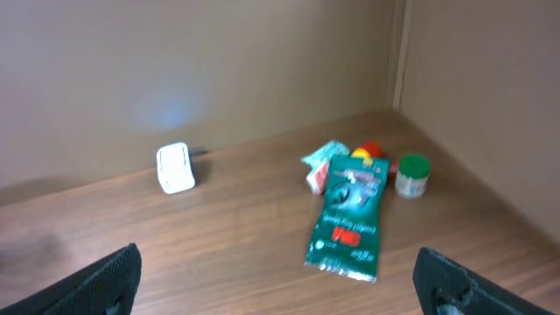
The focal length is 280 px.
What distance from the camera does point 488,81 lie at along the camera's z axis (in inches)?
23.97

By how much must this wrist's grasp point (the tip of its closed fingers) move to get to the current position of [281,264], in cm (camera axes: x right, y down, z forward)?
(0.9, 18.9, 49.4)

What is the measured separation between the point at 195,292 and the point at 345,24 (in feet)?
2.530

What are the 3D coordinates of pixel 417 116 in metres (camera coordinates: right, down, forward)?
(0.436, -0.124, 0.877)

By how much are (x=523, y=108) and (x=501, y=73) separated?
0.270 ft

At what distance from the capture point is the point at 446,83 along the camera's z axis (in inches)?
28.65

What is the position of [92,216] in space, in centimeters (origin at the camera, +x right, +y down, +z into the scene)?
(-52.1, 16.9, 79.3)

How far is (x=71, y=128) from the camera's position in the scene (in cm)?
79.7

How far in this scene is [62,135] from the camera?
0.803m

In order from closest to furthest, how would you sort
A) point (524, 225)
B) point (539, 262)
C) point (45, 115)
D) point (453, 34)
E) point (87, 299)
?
point (87, 299), point (539, 262), point (524, 225), point (453, 34), point (45, 115)

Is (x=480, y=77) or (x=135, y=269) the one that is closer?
(x=135, y=269)

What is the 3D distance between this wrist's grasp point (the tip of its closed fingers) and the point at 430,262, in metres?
0.048

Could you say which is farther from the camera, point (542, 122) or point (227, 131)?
point (227, 131)

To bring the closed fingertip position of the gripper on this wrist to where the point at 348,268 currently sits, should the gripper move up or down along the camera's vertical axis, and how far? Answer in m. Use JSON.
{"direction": "down", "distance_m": 0.181}

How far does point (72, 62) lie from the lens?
0.699m

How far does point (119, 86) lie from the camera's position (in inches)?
29.82

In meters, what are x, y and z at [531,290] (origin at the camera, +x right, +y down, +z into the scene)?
(0.433, 0.228, 0.479)

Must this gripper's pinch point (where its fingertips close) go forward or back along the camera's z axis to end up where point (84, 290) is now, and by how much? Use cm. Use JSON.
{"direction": "back", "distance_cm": 2.7}

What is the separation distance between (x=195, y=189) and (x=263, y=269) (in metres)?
0.336

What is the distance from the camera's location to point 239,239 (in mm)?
655

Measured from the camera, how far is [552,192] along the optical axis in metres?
0.534

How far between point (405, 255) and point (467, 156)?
338 millimetres

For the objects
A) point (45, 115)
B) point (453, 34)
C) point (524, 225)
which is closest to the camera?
point (524, 225)

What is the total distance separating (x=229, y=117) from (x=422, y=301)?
0.842 m

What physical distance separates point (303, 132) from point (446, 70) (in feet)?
1.442

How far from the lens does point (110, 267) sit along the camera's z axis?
3.06 inches
